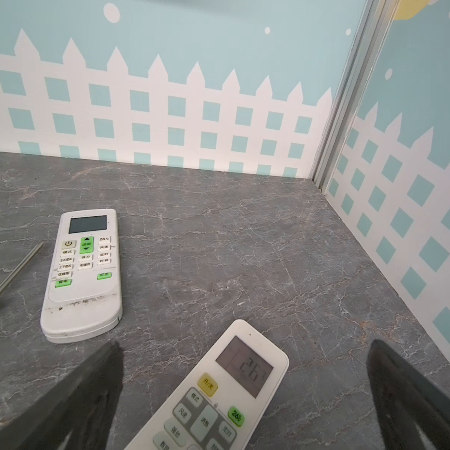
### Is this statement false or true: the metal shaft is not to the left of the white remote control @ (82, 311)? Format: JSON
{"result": "false"}

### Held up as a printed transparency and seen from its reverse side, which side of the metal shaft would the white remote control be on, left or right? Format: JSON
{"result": "left"}

